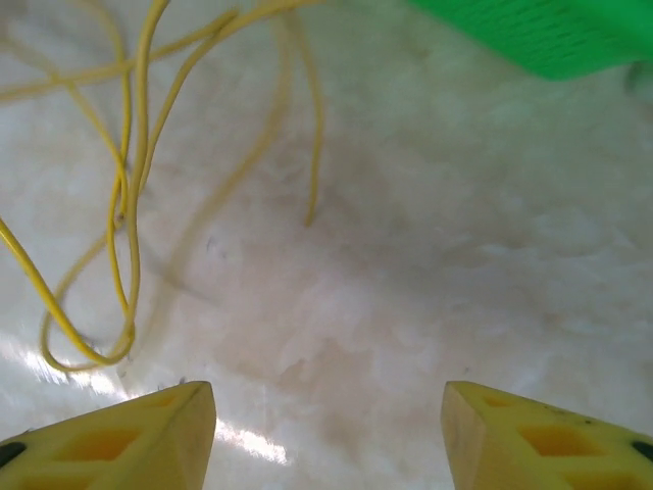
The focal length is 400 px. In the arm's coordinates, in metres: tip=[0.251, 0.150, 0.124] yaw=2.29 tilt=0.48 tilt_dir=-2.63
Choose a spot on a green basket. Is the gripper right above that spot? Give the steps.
Green basket: at (558, 38)
Spot straight below the gripper: (302, 321)
Offset right in the image ≈ 0.108 m
Offset up in the image ≈ 0.128 m
Image right, in the arm's axes = (cos(yaw), sin(yaw)) = (cos(2.29), sin(2.29)) = (-0.659, 0.752)
Image up, in the arm's axes = (-sin(yaw), cos(yaw)) = (-0.752, -0.659)
Move = offset right × image right + offset up × image up = 0.108 × (-0.659, 0.752) + 0.128 × (-0.752, -0.659) = (-0.167, -0.003) m
Target = tip + move = (0.251, 0.150) + (-0.167, -0.003) = (0.084, 0.147) m
Distance to move = √((-0.167)² + (-0.003)²) = 0.167 m
Lined up (within 0.02 m)? 0.167 ≥ 0.02, so no
